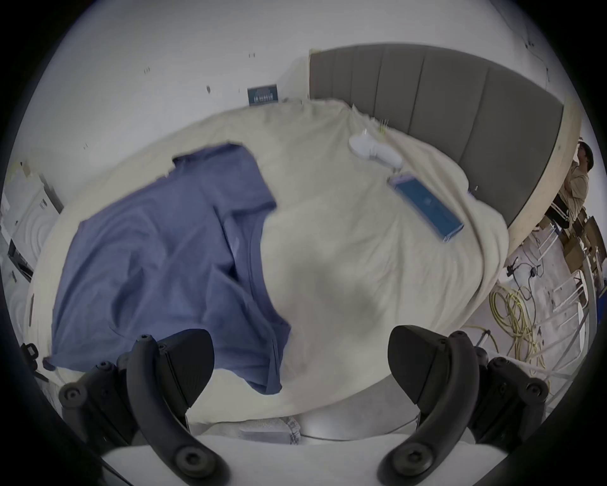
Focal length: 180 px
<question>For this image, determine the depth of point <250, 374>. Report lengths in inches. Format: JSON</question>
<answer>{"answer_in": 5.1}</answer>
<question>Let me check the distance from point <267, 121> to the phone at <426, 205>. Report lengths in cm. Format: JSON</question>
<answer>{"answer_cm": 53.1}</answer>
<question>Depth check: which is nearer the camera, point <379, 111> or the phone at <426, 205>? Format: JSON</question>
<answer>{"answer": "phone at <426, 205>"}</answer>
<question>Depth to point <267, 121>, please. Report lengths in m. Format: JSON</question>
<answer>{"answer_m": 0.500}</answer>
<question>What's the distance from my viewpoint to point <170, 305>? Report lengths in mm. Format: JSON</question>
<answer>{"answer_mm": 170}</answer>
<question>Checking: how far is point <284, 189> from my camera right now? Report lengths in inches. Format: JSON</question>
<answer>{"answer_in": 11.1}</answer>
